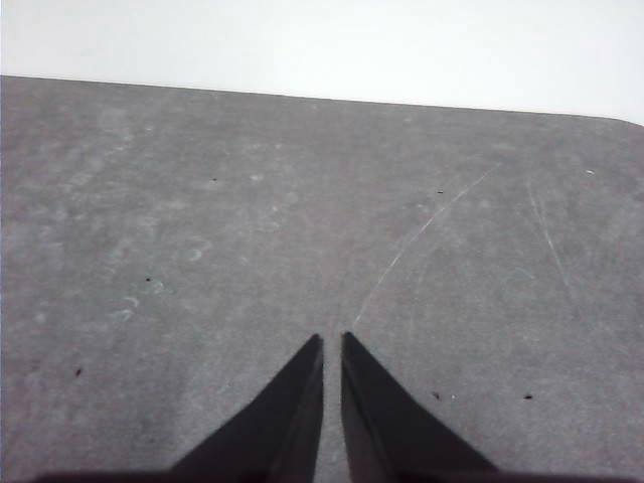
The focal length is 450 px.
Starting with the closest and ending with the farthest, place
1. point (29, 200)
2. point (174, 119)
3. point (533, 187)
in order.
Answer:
point (29, 200), point (533, 187), point (174, 119)

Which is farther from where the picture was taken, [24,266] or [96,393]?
[24,266]

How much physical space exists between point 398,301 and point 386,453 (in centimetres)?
25.1

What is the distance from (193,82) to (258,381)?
54.9 centimetres

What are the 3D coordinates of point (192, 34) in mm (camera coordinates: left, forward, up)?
(192, 638, 288)

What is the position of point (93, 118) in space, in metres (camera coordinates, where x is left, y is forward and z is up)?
(0.286, 0.551, 0.147)

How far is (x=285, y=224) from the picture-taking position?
0.388 m

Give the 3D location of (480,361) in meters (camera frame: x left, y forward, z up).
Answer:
(-0.092, 0.278, -0.074)

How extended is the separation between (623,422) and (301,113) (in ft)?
1.687

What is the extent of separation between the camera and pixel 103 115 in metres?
0.560

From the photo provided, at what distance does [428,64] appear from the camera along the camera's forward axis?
0.668 meters

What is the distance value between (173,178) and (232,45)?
29.9 centimetres

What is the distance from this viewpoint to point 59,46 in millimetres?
643

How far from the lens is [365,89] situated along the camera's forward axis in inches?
26.97

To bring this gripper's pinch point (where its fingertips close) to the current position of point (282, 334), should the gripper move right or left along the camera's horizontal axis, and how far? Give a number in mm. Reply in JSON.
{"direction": "left", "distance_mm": 31}

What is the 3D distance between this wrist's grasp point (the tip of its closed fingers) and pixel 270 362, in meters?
0.151

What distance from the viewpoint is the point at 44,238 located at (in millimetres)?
343

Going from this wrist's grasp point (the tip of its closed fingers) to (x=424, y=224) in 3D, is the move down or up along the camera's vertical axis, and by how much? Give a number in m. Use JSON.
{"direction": "up", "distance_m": 0.043}

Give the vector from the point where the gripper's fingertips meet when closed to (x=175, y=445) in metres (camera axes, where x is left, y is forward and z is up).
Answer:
(0.075, 0.094, -0.068)

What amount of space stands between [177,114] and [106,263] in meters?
0.316

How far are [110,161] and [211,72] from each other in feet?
0.888

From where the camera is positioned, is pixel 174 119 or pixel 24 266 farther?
pixel 174 119

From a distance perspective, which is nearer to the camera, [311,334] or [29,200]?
[311,334]

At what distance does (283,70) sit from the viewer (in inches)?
26.30

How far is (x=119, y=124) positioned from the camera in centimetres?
54.2

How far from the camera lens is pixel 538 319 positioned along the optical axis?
0.314m

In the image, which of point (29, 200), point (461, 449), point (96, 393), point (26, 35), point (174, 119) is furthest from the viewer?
point (26, 35)
